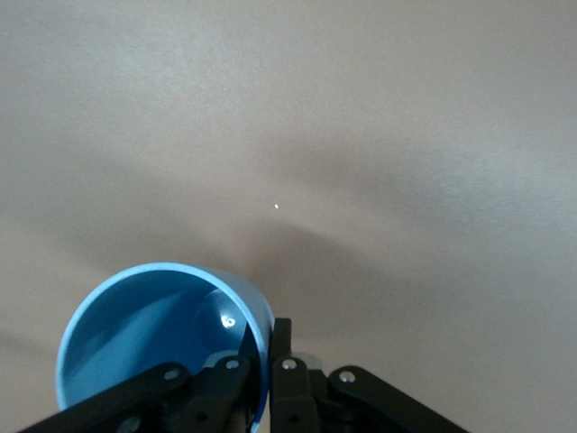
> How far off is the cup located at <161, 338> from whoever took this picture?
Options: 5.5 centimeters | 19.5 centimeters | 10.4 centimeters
19.5 centimeters
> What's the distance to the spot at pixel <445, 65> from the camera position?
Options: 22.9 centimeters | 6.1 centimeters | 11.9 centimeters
22.9 centimeters
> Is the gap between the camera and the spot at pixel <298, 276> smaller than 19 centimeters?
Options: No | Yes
No
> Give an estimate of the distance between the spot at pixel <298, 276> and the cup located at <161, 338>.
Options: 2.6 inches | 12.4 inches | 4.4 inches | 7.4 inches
4.4 inches
